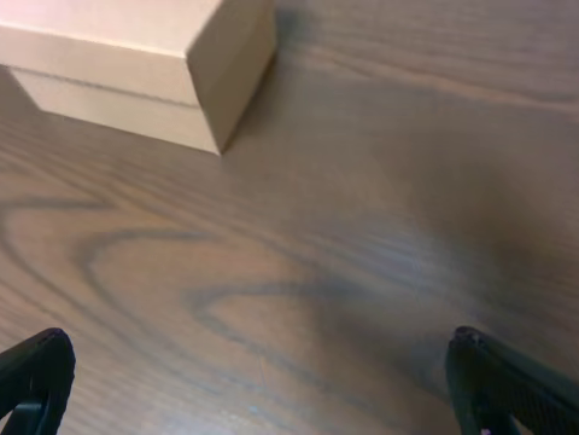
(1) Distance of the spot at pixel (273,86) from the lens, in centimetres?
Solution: Roughly 35 centimetres.
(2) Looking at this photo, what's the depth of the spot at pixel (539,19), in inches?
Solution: I'd estimate 14 inches.
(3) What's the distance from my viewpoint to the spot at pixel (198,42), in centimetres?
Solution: Around 23 centimetres.
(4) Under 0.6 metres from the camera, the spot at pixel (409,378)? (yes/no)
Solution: Yes.
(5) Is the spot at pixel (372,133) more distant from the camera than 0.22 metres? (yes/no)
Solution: Yes.
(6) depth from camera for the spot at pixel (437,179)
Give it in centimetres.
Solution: Looks like 29 centimetres.
